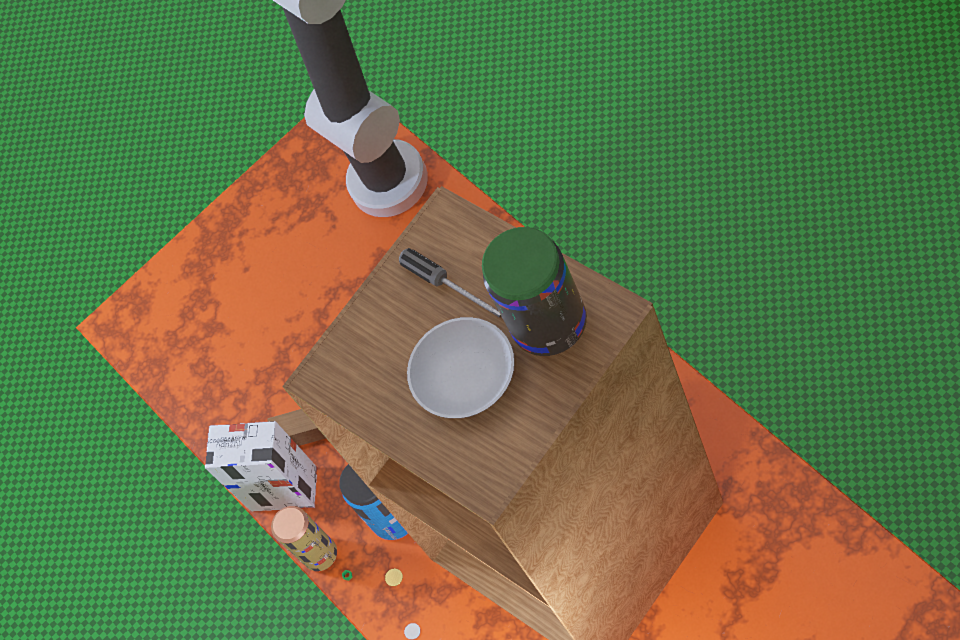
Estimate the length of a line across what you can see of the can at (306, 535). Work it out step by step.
Physical size ≈ 5.0 cm
Edge pixels: (291, 551), (317, 525)
Size in the image = √((317 - 291)² + (551 - 525)²) = 37 px
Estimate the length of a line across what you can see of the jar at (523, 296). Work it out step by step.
Physical size ≈ 8.1 cm
Edge pixels: (498, 310), (569, 272)
Size in the image = √((569 - 498)² + (310 - 272)²) = 81 px
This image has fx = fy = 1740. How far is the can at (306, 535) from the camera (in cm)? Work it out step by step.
Distance = focal length · physical size / size in the image = 1740 · 5.0 / 37 = 235.1 cm
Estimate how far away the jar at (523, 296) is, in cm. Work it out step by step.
Distance = focal length · physical size / size in the image = 1740 · 8.1 / 81 = 174.0 cm
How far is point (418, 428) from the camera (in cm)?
184.2
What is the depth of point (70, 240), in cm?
381.2
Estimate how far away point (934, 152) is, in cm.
338.9
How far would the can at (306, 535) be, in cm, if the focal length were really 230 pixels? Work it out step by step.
Distance = focal length · physical size / size in the image = 230 · 5.0 / 37 = 31.1 cm
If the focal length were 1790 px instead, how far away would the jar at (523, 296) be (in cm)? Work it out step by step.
Distance = focal length · physical size / size in the image = 1790 · 8.1 / 81 = 179.0 cm
